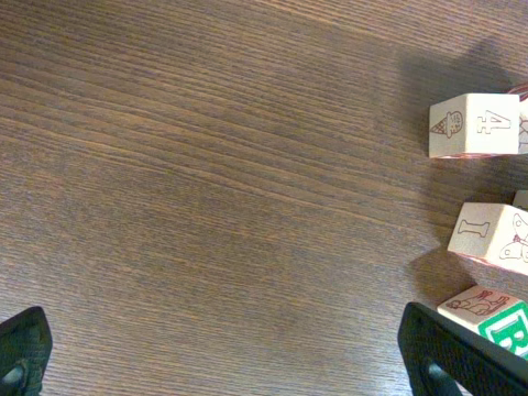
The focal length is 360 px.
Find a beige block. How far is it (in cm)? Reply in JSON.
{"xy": [498, 237], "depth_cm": 18.0}
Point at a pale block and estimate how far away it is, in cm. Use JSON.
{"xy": [474, 120], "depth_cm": 17.8}
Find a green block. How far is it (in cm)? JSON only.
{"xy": [508, 329], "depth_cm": 18.1}
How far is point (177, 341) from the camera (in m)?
0.198
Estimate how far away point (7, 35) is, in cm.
18.8
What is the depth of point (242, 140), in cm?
19.9
